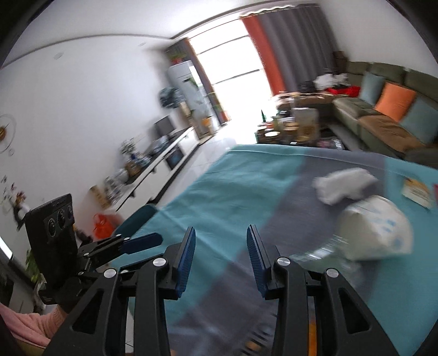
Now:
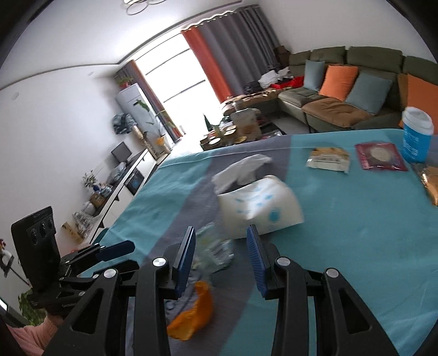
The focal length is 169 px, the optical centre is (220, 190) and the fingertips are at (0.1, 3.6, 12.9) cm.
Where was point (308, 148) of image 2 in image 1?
[400, 175]
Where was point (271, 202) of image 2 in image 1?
[396, 230]
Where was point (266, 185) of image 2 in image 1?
[385, 209]
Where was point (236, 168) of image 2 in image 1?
[347, 179]
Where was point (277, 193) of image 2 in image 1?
[399, 222]
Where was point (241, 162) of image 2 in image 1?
[353, 174]
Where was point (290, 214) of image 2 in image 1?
[407, 245]
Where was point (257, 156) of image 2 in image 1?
[364, 172]
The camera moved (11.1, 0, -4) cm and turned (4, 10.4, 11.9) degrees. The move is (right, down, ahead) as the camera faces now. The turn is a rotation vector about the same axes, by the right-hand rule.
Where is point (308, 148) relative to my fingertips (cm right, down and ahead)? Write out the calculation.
Match in image 1: (400, 175)
Lens distortion: too large to triangulate
Depth by eye ~ 24.9 cm
Right of the camera ~ 14.6 cm
Down from the camera ~ -6.9 cm
Offset = (right, down, depth) - fingertips = (14.6, -6.9, 24.9) - (0.1, 3.6, 12.9) = (14.5, -10.5, 12.0) cm
Between the fingers? no
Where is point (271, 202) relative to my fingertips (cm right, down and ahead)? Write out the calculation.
Match in image 1: (396, 230)
Lens distortion: too large to triangulate
Depth by eye ~ 16.1 cm
Right of the camera ~ 5.0 cm
Down from the camera ~ 1.2 cm
Offset = (right, down, depth) - fingertips = (5.0, 1.2, 16.1) - (0.1, 3.6, 12.9) = (4.9, -2.4, 3.2) cm
Between the fingers? no
